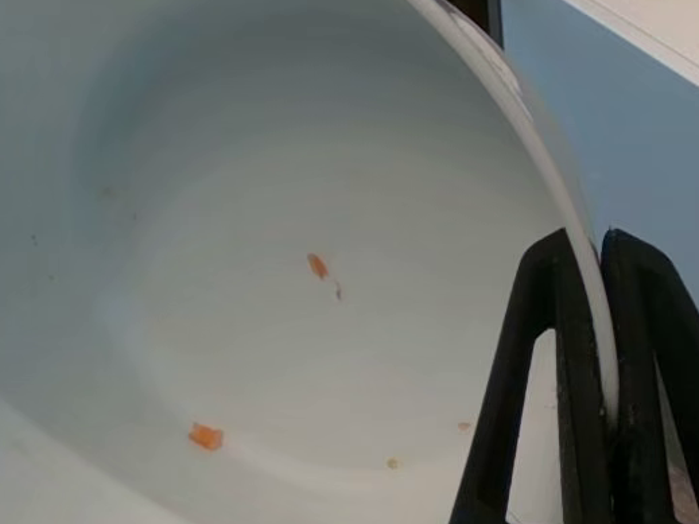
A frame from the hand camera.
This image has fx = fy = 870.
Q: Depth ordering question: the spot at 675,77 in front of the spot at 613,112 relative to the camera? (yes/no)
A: Yes.
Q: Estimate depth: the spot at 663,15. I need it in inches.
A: 27 inches.
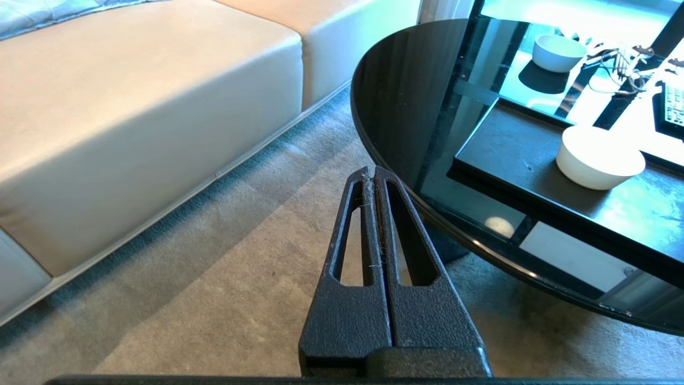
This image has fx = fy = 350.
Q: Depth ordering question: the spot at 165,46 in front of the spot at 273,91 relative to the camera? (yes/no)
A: Yes.
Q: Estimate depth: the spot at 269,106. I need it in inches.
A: 39 inches.
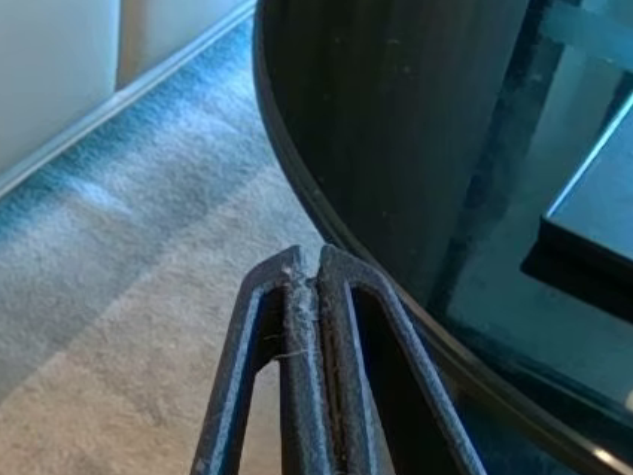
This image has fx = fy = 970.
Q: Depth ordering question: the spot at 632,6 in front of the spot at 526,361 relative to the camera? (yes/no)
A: No.
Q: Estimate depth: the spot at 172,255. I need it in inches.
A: 46 inches.
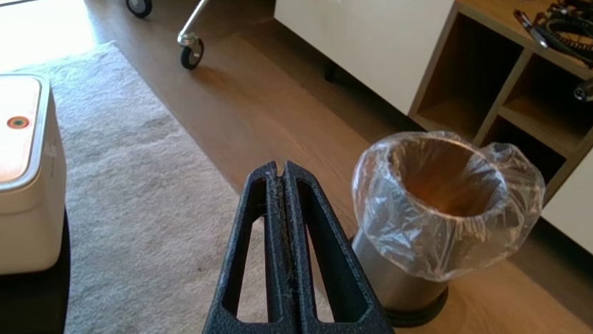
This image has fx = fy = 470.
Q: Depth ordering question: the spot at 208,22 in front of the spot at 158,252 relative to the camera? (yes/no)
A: No.
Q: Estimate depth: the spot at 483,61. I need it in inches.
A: 49 inches.
